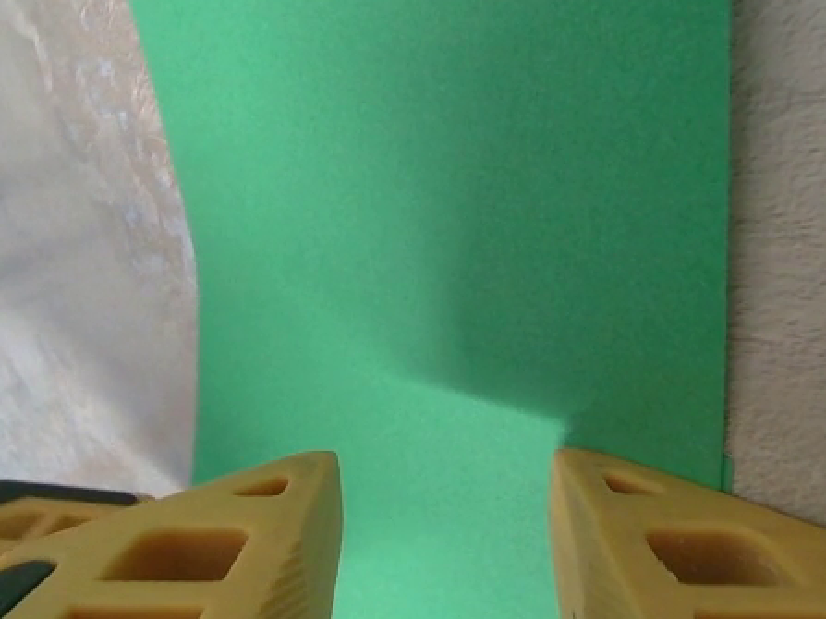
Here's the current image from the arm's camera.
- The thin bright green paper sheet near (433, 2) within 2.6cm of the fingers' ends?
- no
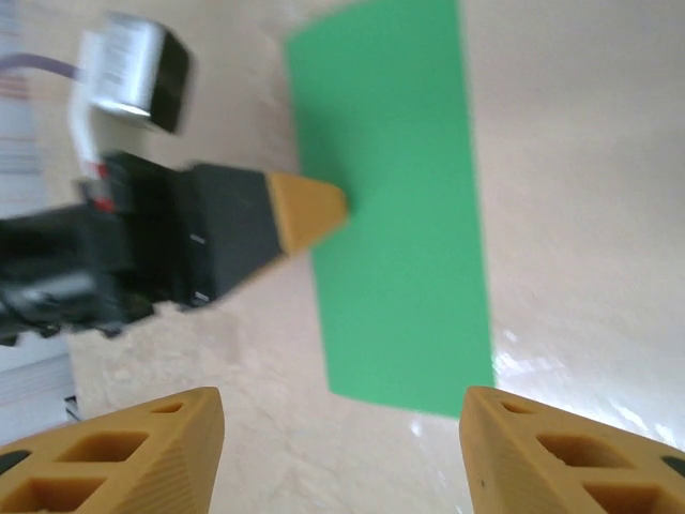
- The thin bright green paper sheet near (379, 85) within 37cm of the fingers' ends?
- yes
